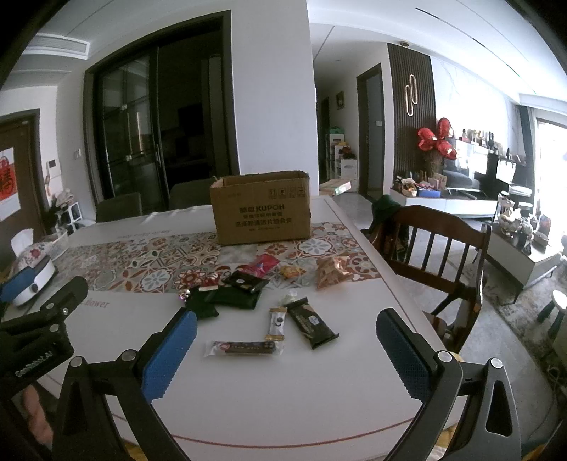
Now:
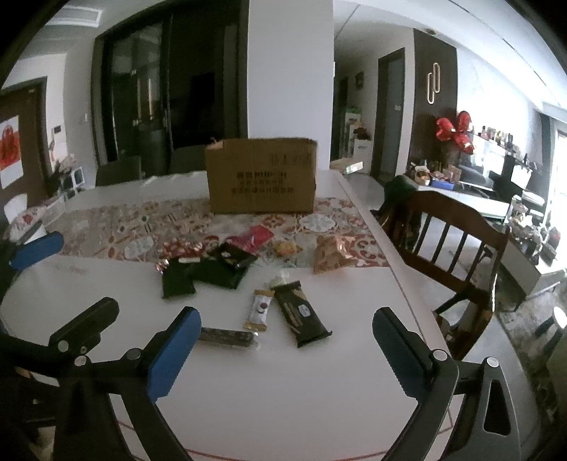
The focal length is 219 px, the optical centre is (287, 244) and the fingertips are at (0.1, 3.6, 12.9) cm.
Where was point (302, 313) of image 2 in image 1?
[312, 322]
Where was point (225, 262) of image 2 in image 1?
[241, 287]
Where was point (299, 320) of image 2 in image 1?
[311, 328]
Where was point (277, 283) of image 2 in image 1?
[288, 301]
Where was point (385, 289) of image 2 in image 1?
[379, 297]
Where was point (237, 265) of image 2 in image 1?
[252, 290]
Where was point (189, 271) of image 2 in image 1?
[210, 298]
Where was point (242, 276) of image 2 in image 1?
[257, 298]
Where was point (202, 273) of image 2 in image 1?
[221, 298]
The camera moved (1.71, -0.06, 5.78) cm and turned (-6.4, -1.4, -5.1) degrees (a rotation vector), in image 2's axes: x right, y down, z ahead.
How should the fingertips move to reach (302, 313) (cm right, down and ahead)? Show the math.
Same point in image 1: (312, 322)
Lens distortion: too large to triangulate
Estimated depth: about 24.5 cm
Right of the camera: about 1.7 cm
Down from the camera: about 8.1 cm
From the fingertips = (right, down, depth) - fingertips = (1.7, 8.1, 24.5) - (0.1, 3.6, 12.9) = (1.6, 4.5, 11.6) cm
Would closing now pinch that exact spot? no
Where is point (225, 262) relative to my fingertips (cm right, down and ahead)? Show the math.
Same point in image 1: (241, 287)
Lens distortion: small
Without the rotation = (241, 287) rotated by (6.4, 1.4, 5.1) degrees = (245, 258)
Disparity in x = 245 - 225 = 20 px
Pixels from centre = 245 - 287 = -42 px
Depth = (focal length * move right - pixels from centre * move ahead) / disparity = (219 * 1.71 - (-42) * 5.78) / 20 = (374.49 - (-242.76)) / 20 = 617.25 / 20 = 30.9 cm
Right of the camera: about -8.9 cm
Down from the camera: about 2.6 cm
From the fingertips = (right, down, depth) - fingertips = (-8.9, 2.6, 30.9) - (0.1, 3.6, 12.9) = (-9.0, -1.0, 18.0) cm
Would closing now pinch that exact spot? no
